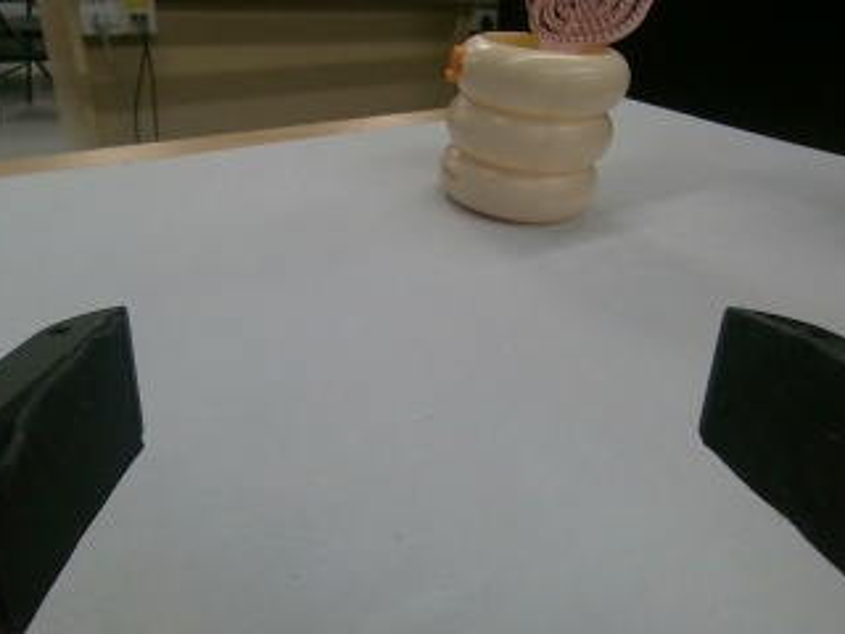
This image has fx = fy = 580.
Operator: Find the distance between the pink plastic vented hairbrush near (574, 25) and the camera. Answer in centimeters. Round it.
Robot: 32 cm
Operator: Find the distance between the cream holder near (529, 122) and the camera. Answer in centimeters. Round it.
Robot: 33 cm
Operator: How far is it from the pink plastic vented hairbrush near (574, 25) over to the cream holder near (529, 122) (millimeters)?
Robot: 58 mm
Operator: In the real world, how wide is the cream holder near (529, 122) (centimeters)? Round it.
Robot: 10 cm
